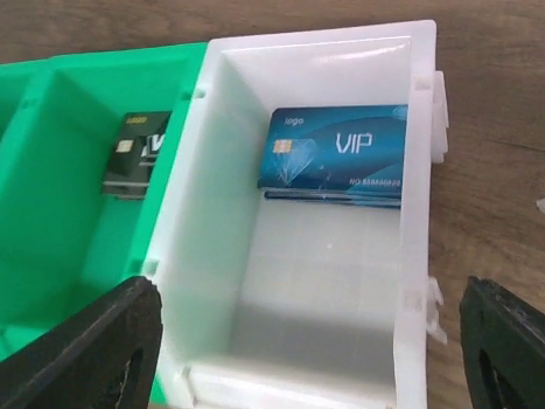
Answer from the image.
If the blue card at pixel (335, 153)'s image x-coordinate (increasing rightward) were mistakenly reported using the dark card at pixel (137, 153)'s, would the value be too small or too large? -> too small
As the wrist camera sees it, which direction, left or right, brings the gripper toward contact with the dark card at pixel (137, 153)? -> left
